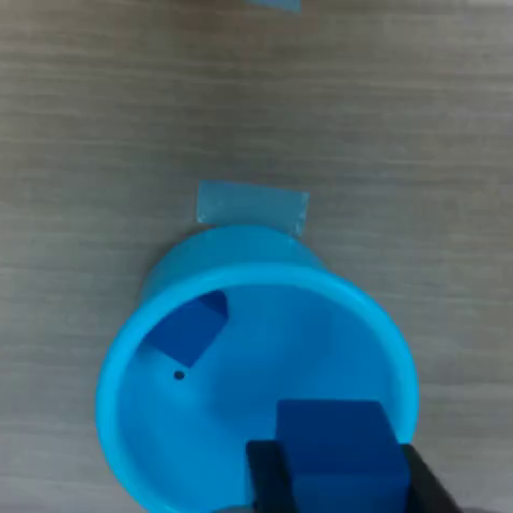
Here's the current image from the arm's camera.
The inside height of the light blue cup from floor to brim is 6.8 cm.
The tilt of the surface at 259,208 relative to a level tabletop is 2 degrees.
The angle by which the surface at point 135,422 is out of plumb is 2 degrees.
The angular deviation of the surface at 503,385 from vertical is 90 degrees.
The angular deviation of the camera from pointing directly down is 20 degrees.
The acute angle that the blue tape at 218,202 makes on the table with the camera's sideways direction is 9 degrees.
